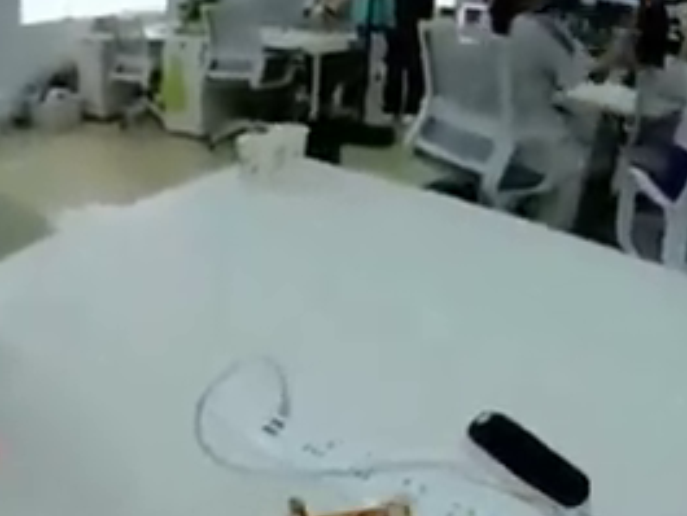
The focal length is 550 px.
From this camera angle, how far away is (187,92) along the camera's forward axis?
12.403 feet

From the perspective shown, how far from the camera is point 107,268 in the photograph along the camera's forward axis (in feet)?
2.174

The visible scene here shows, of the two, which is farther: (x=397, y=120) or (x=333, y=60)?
(x=397, y=120)

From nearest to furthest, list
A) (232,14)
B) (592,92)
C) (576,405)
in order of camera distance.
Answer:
1. (576,405)
2. (592,92)
3. (232,14)

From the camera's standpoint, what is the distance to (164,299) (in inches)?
23.97

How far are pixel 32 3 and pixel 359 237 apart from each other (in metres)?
4.846

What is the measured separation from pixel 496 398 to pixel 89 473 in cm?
36.7

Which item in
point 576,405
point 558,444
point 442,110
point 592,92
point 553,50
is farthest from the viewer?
point 592,92

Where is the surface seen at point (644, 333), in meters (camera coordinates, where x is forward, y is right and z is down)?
(0.604, 0.372, 0.091)

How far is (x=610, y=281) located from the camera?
0.721 m

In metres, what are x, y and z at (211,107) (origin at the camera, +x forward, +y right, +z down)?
(3.828, -0.962, -1.100)

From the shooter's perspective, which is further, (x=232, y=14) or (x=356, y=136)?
(x=356, y=136)

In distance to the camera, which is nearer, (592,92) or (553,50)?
(553,50)

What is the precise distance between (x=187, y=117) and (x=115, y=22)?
1.289 metres

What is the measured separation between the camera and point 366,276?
68.5 centimetres

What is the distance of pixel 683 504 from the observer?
1.204ft

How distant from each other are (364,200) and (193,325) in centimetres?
42.7

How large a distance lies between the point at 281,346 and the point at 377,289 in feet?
0.533

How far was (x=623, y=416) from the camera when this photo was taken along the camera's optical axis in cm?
47.1

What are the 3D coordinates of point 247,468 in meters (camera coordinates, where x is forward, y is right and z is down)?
(0.402, -0.075, 0.163)

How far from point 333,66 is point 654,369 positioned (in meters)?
3.738

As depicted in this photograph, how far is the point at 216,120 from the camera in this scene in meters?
3.889

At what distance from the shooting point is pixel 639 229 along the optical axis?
1.557m
